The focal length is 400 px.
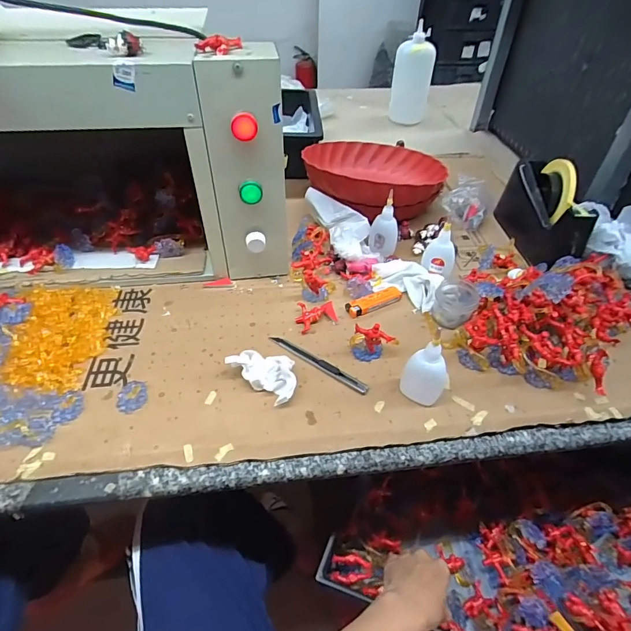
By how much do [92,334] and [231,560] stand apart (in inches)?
12.66

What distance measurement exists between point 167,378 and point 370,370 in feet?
0.775

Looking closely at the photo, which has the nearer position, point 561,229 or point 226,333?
point 226,333

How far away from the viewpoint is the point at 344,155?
31.69 inches

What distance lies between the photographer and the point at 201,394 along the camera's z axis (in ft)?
1.467

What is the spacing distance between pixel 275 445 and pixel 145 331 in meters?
0.235

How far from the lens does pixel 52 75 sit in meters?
0.392

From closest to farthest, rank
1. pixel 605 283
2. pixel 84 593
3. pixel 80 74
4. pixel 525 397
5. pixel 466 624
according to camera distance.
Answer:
pixel 80 74, pixel 525 397, pixel 466 624, pixel 605 283, pixel 84 593

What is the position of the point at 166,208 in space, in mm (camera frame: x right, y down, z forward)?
(-223, -160, 599)

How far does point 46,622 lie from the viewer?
86.4 cm

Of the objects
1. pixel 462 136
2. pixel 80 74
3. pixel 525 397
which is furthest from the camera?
pixel 462 136

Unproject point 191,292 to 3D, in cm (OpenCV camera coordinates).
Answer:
(-17.7, -3.3, 57.1)

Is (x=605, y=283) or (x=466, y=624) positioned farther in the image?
(x=605, y=283)

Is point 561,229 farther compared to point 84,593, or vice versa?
point 84,593

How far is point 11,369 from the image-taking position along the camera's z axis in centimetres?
44.5

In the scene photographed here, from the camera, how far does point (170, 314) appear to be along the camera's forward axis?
54.0cm

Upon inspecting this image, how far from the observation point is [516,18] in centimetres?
90.8

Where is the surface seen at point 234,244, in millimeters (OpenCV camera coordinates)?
(-111, -97, 546)

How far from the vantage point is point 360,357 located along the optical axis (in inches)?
19.12

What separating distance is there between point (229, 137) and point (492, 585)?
0.657 metres

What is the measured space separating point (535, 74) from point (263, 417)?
3.121 feet

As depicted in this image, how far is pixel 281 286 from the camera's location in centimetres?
58.2
